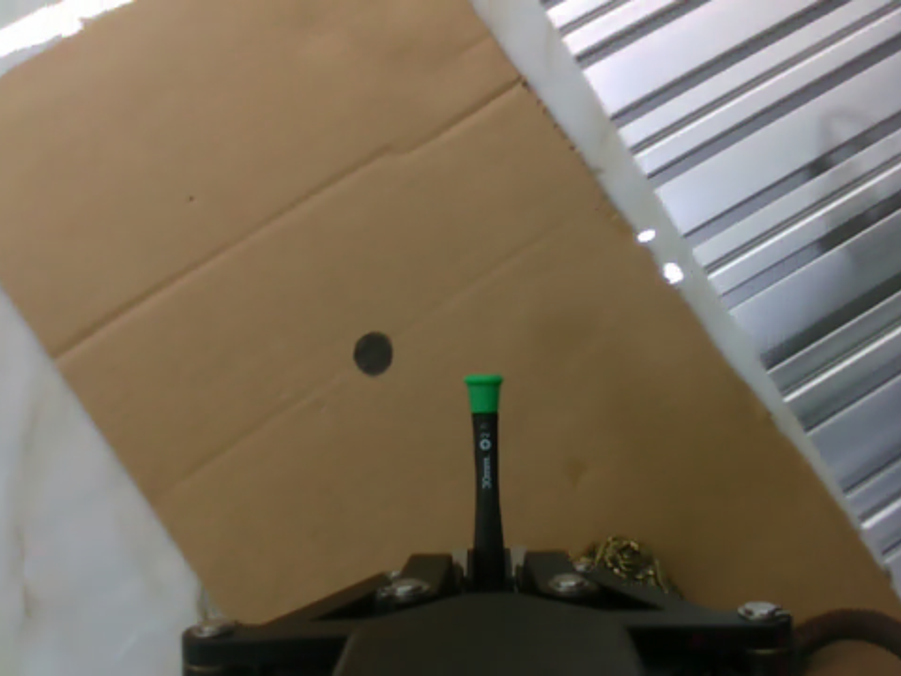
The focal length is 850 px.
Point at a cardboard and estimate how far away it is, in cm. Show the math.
Pixel: (273, 226)
Edges: (181, 545), (628, 225)
Apparent size = √((628 - 181)² + (545 - 225)²) = 550 px
True size ≈ 28.8 cm
Depth = focal length × true size / apparent size = 850 × 28.8 / 550 = 44.5 cm
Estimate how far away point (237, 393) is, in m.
0.439
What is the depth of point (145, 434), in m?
0.433
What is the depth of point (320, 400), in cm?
44.2
